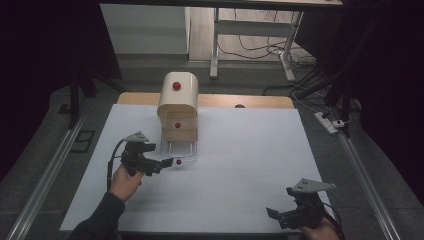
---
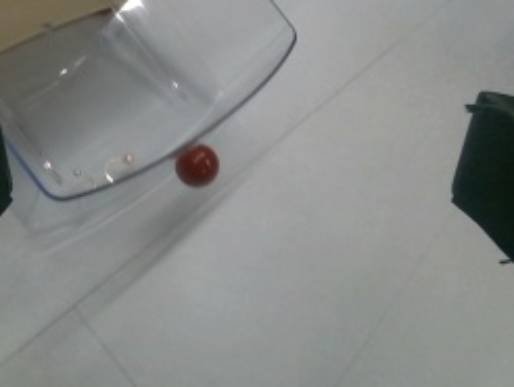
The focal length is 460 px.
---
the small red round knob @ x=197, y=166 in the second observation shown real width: 0.6in
